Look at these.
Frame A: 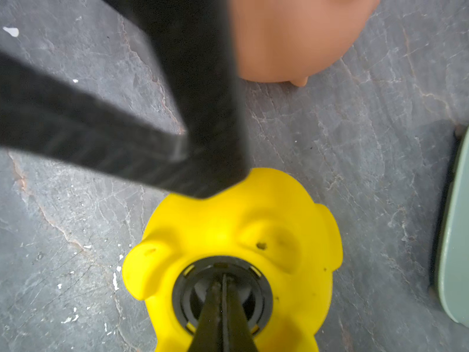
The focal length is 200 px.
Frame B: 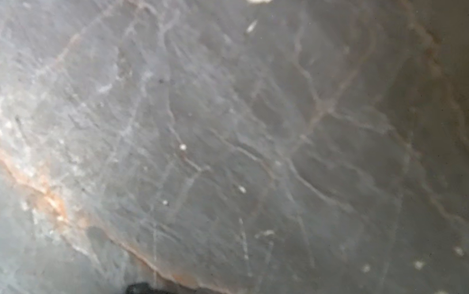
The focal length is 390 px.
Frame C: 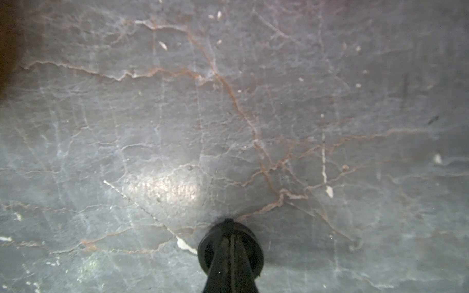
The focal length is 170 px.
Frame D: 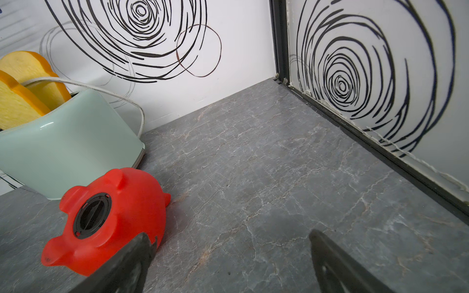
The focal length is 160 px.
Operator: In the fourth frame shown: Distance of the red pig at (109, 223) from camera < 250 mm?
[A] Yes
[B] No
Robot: A
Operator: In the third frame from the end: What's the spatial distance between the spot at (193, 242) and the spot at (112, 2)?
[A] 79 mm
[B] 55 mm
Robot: B
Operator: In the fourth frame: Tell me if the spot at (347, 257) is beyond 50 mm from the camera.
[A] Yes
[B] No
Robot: A
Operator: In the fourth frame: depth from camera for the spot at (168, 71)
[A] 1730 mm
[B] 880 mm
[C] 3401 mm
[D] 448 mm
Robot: D
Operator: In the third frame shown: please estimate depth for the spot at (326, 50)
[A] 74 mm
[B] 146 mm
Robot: A
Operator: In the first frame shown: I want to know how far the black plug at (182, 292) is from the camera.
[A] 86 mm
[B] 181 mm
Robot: A
